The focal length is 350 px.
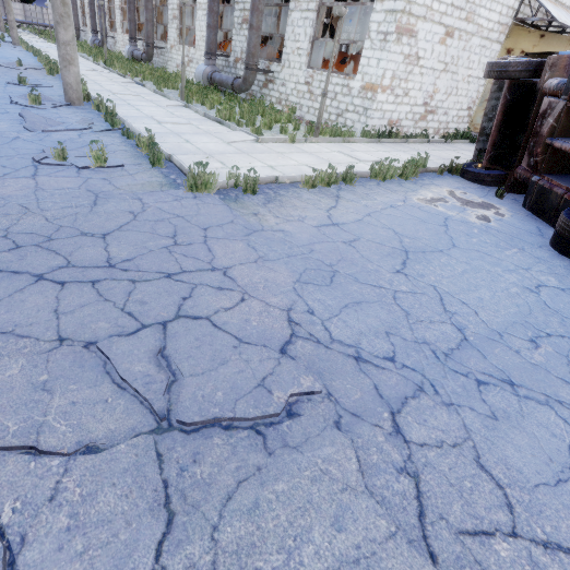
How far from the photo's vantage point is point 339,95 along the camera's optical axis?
12.9 meters

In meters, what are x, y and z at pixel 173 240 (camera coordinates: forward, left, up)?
(4.14, 1.37, 0.54)

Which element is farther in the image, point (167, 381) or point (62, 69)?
point (62, 69)

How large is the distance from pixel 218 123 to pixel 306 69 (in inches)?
218

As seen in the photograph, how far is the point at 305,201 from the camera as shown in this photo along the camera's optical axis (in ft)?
19.9

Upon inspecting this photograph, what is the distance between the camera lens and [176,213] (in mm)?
4794

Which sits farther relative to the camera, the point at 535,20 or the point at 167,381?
the point at 535,20

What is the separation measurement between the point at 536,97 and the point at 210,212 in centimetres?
773

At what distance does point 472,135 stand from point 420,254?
13574 millimetres

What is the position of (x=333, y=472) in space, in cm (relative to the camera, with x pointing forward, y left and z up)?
(210, -28, -109)

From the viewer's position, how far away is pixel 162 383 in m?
2.38

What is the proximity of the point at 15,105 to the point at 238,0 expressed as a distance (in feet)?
41.4

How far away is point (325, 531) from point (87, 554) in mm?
1143

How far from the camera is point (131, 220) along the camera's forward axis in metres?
4.40

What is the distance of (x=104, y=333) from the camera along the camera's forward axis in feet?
8.90

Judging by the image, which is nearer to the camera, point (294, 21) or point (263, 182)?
point (263, 182)

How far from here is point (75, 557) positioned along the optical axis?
1554 mm

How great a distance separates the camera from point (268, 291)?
11.9ft

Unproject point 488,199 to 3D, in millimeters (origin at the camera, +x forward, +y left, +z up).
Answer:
(8152, -4538, 1941)

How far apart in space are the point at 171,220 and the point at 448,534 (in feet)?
13.8

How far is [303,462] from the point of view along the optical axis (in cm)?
213

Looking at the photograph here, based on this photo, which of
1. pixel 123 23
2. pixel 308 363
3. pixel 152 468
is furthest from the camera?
pixel 123 23

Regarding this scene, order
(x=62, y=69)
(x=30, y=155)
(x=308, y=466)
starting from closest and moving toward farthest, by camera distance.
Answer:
(x=308, y=466) < (x=30, y=155) < (x=62, y=69)
